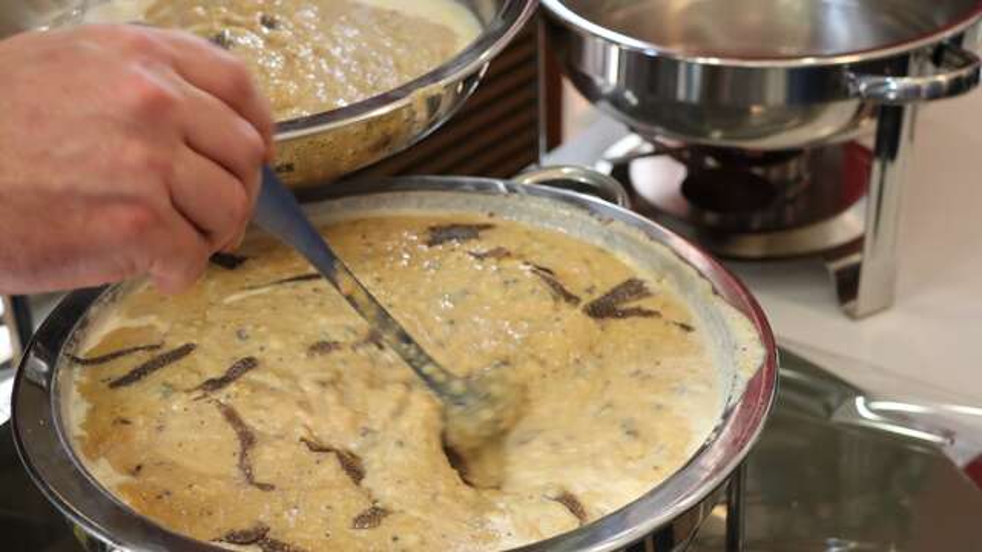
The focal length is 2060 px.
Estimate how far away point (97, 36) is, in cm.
98.2
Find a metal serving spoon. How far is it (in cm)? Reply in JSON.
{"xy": [456, 394], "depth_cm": 112.0}
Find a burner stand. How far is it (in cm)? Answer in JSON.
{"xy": [748, 197], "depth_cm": 145.8}
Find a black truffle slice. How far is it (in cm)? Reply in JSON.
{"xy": [114, 354], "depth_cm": 114.4}
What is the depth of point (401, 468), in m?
1.08
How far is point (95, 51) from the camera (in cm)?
97.2
